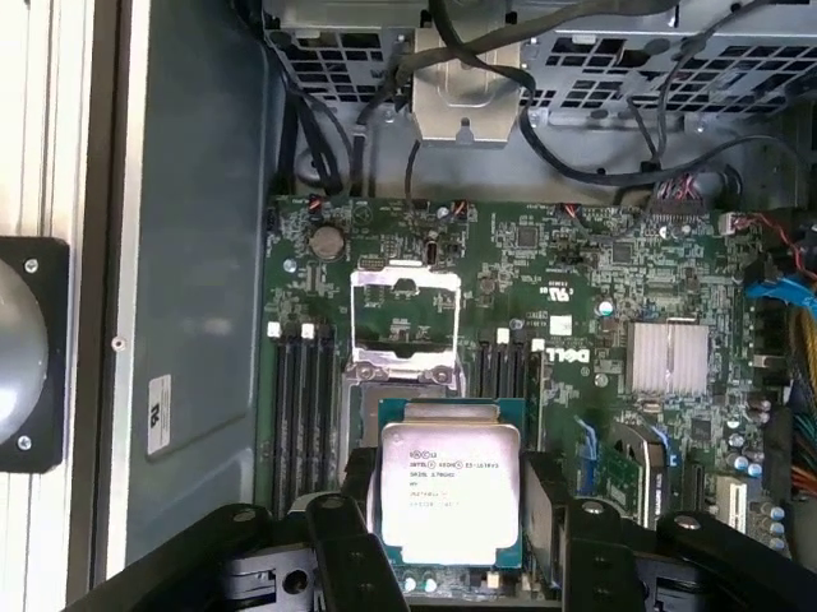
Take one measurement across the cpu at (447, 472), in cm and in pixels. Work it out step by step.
Real span ≈ 4.9 cm
Endpoints: (446, 564), (449, 401)
Span in the image = √((449 - 446)² + (564 - 401)²) = 163 px
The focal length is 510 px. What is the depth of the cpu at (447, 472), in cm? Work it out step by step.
Depth = focal length × real span / span in the image = 510 × 4.9 / 163 = 15.3 cm
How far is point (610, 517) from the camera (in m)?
0.10
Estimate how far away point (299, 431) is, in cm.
31.1
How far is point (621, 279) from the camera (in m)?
0.31
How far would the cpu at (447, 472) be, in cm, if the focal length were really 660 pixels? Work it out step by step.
Depth = focal length × real span / span in the image = 660 × 4.9 / 163 = 19.8 cm
